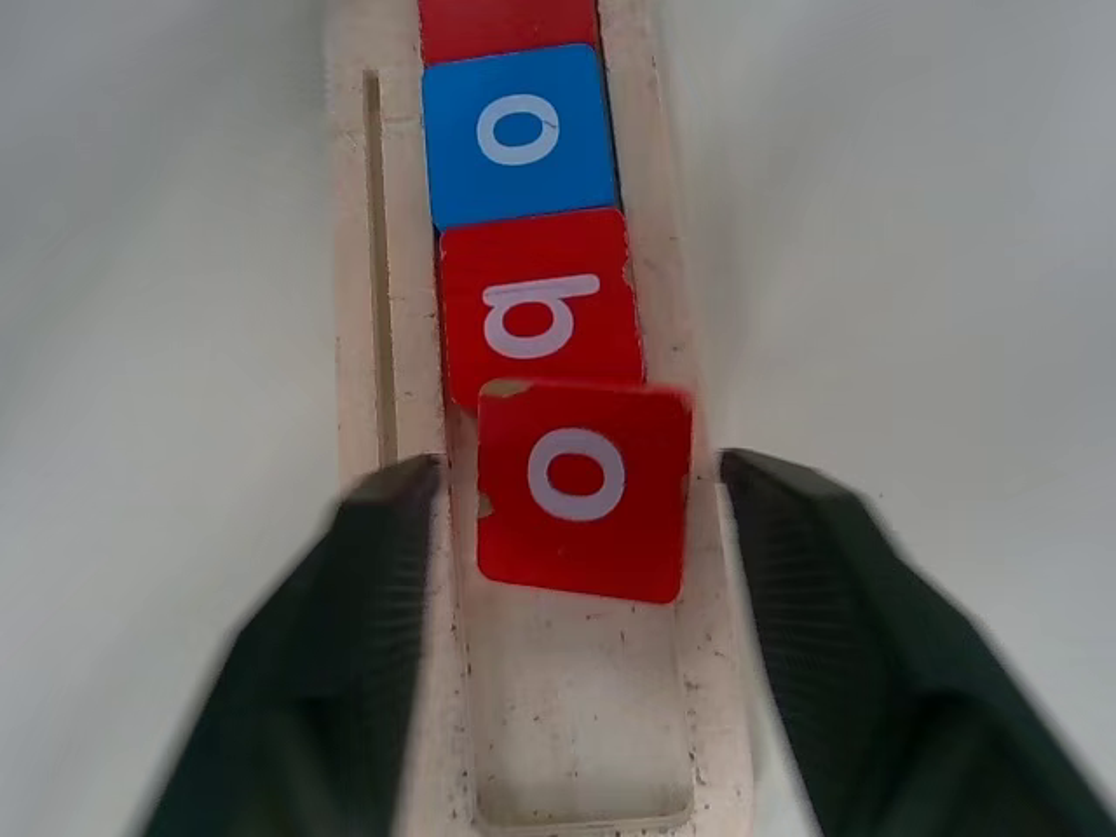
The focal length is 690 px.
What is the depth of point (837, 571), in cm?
6.9
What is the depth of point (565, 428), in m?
0.100
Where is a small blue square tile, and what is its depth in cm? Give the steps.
Location: (517, 122)
Edge pixels: (428, 148), (607, 122)
Size in pixels = √((607 − 428)² + (148 − 122)²) = 181 px
Real size ≈ 3.0 cm
Depth = focal length × real size / size in pixels = 690 × 3.0 / 181 = 11.4 cm
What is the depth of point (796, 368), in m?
0.126
